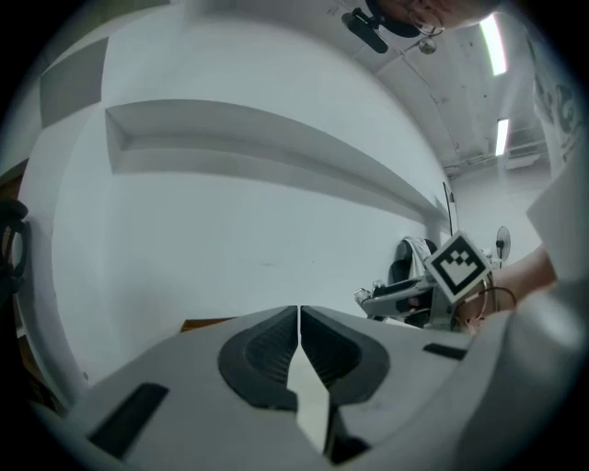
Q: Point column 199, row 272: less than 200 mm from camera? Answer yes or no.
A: no
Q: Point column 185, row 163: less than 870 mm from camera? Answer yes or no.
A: yes
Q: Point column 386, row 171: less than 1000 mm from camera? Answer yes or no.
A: yes
